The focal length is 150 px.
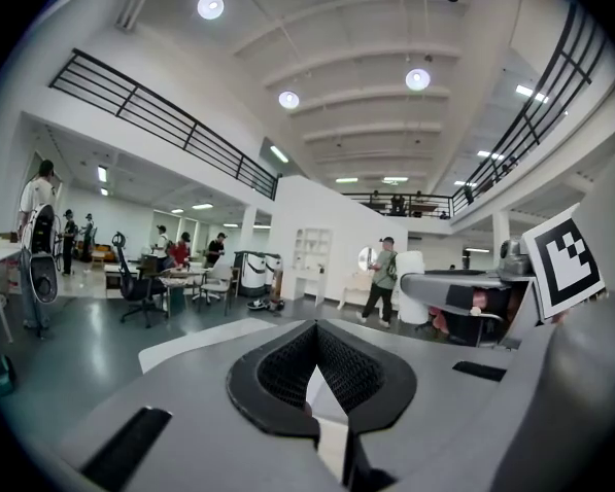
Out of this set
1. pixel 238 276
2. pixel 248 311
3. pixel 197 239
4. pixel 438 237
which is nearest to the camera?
pixel 248 311

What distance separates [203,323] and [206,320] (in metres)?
0.095

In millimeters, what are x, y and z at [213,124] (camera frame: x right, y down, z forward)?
(-2172, -2797, 2729)

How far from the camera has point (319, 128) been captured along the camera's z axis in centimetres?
498.8

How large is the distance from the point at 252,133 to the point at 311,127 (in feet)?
7.982

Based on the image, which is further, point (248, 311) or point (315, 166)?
point (315, 166)

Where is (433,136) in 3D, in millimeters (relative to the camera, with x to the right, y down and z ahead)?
(4466, -3940, 3913)

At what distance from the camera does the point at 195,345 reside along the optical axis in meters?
0.491

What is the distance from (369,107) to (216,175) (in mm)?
4915

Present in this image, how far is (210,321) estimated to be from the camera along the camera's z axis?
1.904m

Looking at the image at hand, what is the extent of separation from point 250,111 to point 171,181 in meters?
2.848

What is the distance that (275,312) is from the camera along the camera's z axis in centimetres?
275.5

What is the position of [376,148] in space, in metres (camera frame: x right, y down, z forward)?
(2.758, -3.933, 5.345)

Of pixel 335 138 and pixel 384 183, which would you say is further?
pixel 384 183

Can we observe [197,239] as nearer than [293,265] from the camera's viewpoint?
No

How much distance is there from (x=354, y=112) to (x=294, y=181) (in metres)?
3.167

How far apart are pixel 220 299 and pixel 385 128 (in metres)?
6.881

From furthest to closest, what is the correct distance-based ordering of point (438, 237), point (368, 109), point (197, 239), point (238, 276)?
point (197, 239) → point (438, 237) → point (368, 109) → point (238, 276)

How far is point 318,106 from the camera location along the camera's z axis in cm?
403.6

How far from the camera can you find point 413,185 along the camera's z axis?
265.67 inches

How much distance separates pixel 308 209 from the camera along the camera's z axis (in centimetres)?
424.1

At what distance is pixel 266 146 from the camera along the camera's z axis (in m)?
5.518

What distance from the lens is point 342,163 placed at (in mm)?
6557
